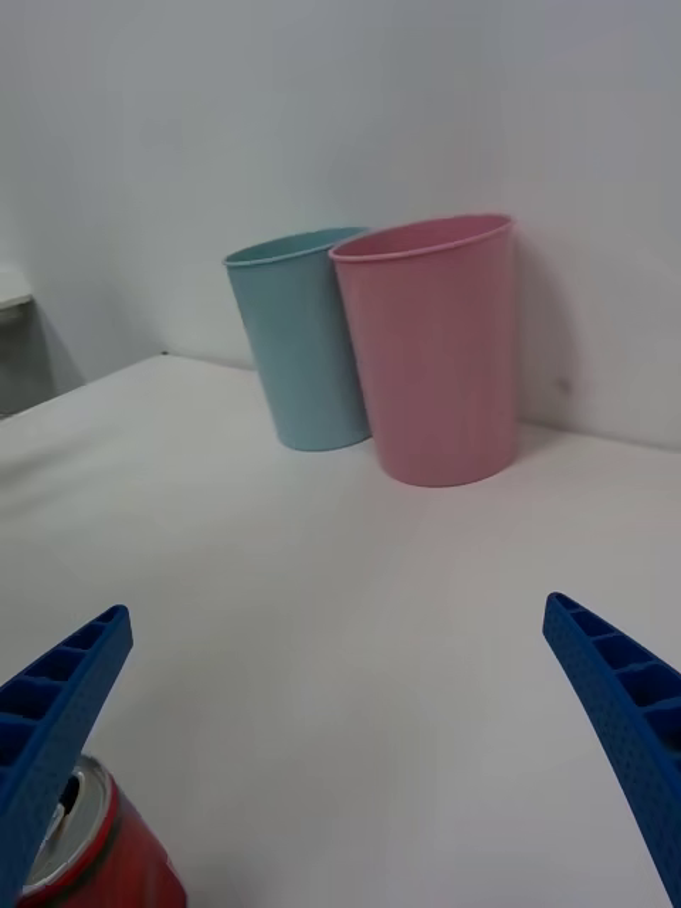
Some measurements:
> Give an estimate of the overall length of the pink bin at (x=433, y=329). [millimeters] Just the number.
264
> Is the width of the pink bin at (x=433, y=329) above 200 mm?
no
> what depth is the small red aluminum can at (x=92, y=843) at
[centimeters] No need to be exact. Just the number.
20
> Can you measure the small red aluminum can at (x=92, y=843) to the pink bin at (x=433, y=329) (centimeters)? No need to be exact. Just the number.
40
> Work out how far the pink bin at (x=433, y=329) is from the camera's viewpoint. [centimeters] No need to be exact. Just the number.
46
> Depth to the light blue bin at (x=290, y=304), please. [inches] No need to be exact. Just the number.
22
